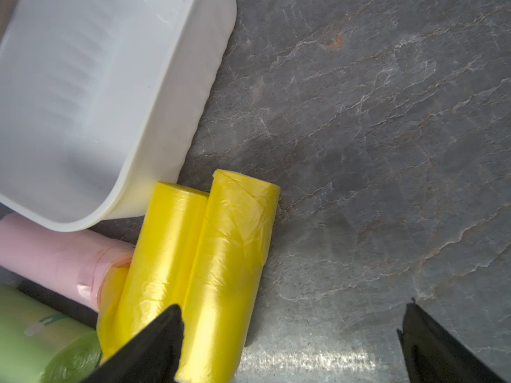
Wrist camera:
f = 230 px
<question>wrist camera: gripper needs up or down to point at the plain white plastic storage box located at 95,92?</question>
<answer>up</answer>
<question>How far ahead of your fingertips is the green roll located at 22,342, counting only the way the gripper faces, in centimetres? Leave out the unit.</question>
<answer>4.9</answer>
<question>side-to-side offset of the pink trash-bag roll located at 65,261 from fingertips
Measure in centimetres.</question>
<answer>left 16.5</answer>
<question>gripper to the green roll located at 22,342: go left or go right?</question>
<answer>left</answer>
